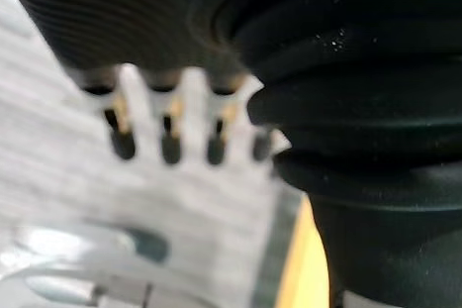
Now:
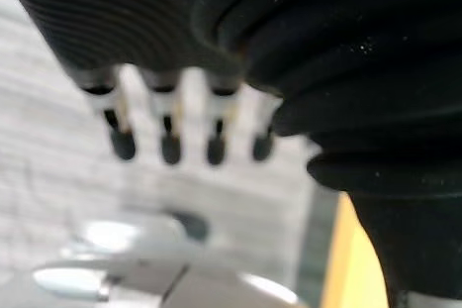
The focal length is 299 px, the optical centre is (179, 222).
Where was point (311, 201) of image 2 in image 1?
[269, 231]
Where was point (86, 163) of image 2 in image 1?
[49, 172]
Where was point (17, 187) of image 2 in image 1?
out of view
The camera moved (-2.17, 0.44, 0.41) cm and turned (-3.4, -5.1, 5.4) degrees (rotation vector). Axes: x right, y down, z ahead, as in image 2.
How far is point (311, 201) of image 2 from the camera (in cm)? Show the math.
Match in image 1: (269, 231)
Lens distortion: small
With the camera's turn undone = (269, 231) rotated by (3.4, 5.1, -5.4) degrees = (299, 203)
Disparity in x = 299 - 311 = -12 px
Pixels from centre = 299 - 179 = 120 px
Depth = (focal length × move right - pixels from centre × move ahead) / disparity = (299 × (-2.17) - 120 × 0.41) / (-12) = (-648.83 - 49.2) / (-12) = -698.03 / (-12) = 58.2 cm
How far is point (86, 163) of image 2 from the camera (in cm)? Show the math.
Match in image 1: (49, 172)
Lens distortion: small
With the camera's turn undone = (49, 172) rotated by (3.4, 5.1, -5.4) degrees = (74, 167)
Disparity in x = 74 - 86 = -12 px
Pixels from centre = 74 - 179 = -105 px
Depth = (focal length × move right - pixels from centre × move ahead) / disparity = (299 × (-2.17) - (-105) × 0.41) / (-12) = (-648.83 - (-43.05)) / (-12) = -605.78 / (-12) = 50.5 cm
